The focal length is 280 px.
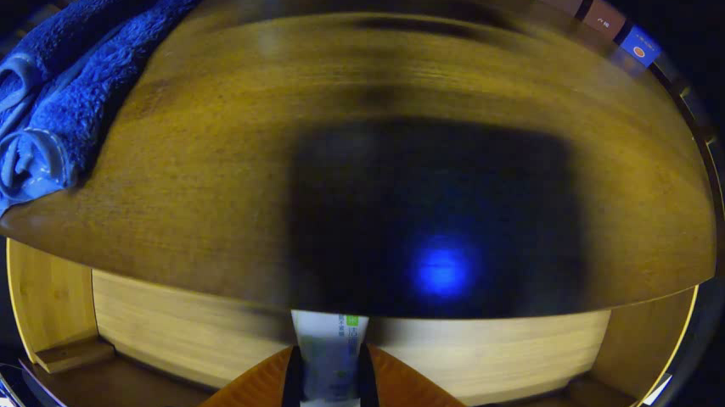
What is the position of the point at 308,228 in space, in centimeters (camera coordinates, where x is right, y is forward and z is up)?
(-1.2, 5.9, -0.6)

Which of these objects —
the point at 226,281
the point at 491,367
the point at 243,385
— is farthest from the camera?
the point at 491,367

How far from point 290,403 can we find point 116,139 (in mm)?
125

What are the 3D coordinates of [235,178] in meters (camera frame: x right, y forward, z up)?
(-0.030, 0.062, 0.008)

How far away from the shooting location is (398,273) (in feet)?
0.186

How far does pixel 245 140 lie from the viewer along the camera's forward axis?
64mm

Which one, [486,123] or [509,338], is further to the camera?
[509,338]

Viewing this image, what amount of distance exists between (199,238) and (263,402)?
70mm

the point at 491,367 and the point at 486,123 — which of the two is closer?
the point at 486,123

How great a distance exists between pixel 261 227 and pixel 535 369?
20.8 cm

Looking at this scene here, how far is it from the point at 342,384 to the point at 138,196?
0.121 metres

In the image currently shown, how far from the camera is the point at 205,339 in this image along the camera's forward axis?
151 mm

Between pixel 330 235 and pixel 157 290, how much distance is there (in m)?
0.186

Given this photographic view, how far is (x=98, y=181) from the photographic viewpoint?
0.206 ft

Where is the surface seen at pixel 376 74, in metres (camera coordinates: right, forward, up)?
(0.005, 0.068, 0.041)

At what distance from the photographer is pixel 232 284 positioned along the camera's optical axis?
56 millimetres

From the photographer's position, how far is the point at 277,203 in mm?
60

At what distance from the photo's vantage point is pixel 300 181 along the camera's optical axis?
61mm

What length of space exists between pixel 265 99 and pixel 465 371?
191mm

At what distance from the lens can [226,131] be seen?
0.065 m

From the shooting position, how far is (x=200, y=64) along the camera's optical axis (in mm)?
72

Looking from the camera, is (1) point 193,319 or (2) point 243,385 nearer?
(2) point 243,385

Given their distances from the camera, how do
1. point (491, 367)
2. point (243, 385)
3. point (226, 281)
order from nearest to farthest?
point (226, 281) → point (243, 385) → point (491, 367)
